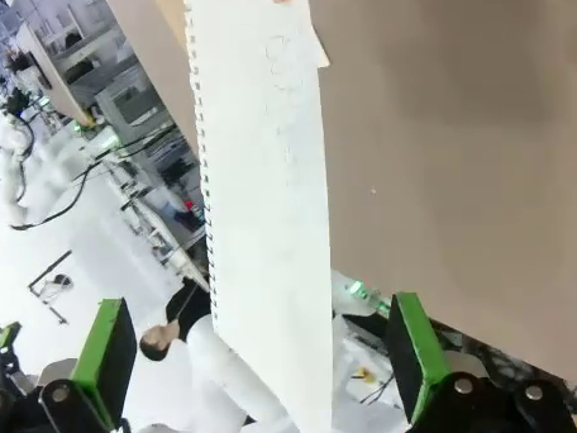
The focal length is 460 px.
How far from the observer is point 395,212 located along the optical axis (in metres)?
0.466

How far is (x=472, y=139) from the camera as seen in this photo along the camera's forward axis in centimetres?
31.5

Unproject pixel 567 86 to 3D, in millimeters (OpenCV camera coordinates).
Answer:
(161, -74, 224)

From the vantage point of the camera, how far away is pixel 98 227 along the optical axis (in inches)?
104.37

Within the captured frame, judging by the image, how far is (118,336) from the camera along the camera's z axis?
120 mm

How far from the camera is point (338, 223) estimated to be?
0.589 metres

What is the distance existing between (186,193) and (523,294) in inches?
94.91

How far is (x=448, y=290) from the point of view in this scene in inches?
19.21

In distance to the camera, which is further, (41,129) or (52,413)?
(41,129)

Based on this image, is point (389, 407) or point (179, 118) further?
point (389, 407)

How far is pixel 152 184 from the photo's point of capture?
2368 millimetres

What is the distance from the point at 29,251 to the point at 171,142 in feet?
3.987

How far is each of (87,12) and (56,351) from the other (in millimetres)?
2926

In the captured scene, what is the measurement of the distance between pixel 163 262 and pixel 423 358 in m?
2.496

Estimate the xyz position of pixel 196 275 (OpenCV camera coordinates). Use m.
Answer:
(-0.491, 0.317, 2.427)

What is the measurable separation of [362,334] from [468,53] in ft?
3.138

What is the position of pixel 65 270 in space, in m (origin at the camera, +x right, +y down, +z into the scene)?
(-1.371, 0.339, 2.595)

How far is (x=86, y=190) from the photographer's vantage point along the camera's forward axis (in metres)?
2.667

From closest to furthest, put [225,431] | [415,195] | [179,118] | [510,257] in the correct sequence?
[510,257] → [415,195] → [179,118] → [225,431]

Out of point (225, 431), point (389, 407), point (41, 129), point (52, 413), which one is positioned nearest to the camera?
point (52, 413)

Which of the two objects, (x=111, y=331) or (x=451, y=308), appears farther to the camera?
(x=451, y=308)

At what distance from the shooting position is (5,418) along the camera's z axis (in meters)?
0.079

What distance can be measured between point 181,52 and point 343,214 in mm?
314
